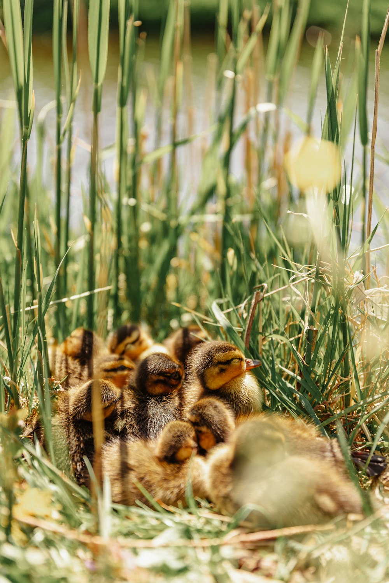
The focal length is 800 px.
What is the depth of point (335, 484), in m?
0.620
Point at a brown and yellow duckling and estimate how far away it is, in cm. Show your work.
Location: (276, 480)
Edges: (209, 458), (360, 508)
Span in the image = √((360 − 209)² + (508 − 458)²) = 159 px
True span ≈ 12.5 cm
Depth = focal length × true span / span in the image = 800 × 12.5 / 159 = 62.9 cm
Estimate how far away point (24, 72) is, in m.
0.678
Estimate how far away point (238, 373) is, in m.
0.761
